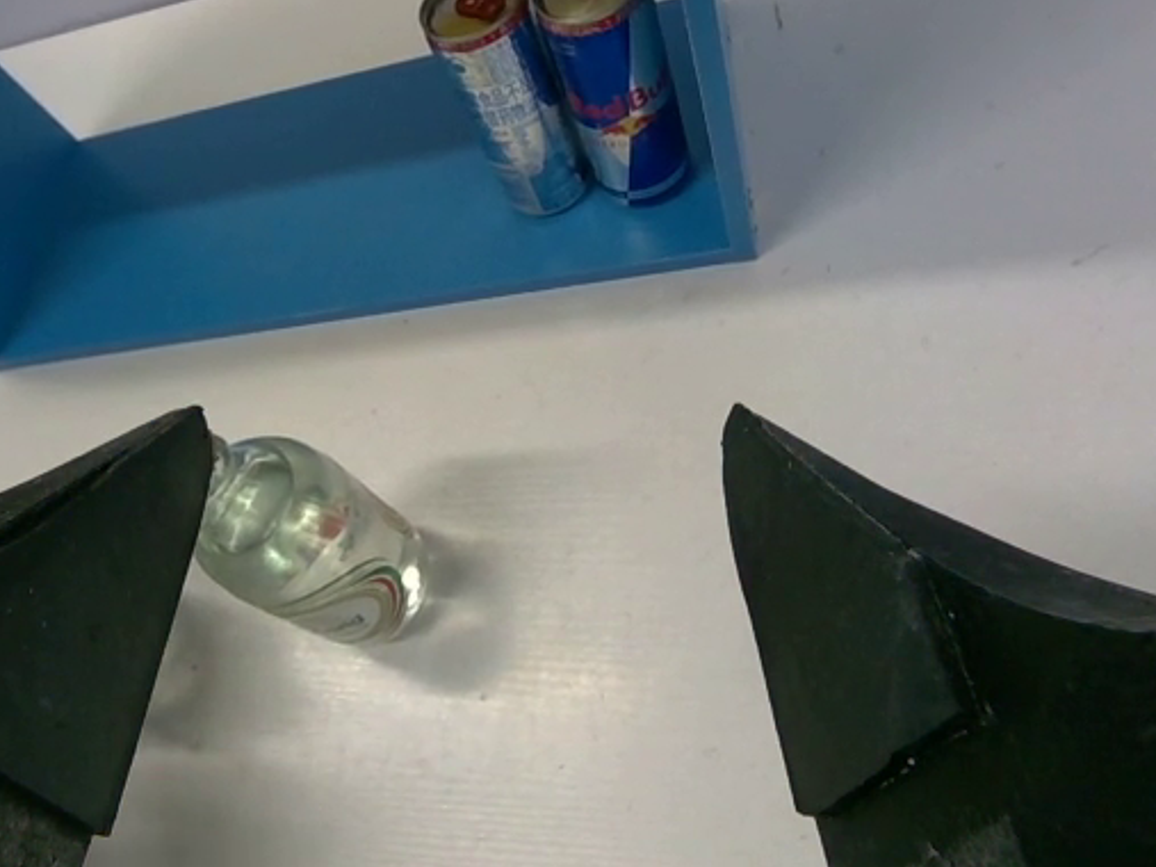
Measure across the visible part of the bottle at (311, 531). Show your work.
True size ≈ 6.1 cm
Opposite edges: (271, 613), (342, 470)
Apparent size = √((342 - 271)² + (613 - 470)²) = 160 px
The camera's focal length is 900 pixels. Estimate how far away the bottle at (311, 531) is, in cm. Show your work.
Distance from the camera = focal length × true size / apparent size = 900 × 6.1 / 160 = 34.3 cm
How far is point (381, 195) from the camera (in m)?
0.562
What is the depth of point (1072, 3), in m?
0.477
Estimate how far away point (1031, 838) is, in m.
0.067
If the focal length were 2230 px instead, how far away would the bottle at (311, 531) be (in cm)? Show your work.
Distance from the camera = focal length × true size / apparent size = 2230 × 6.1 / 160 = 85.0 cm
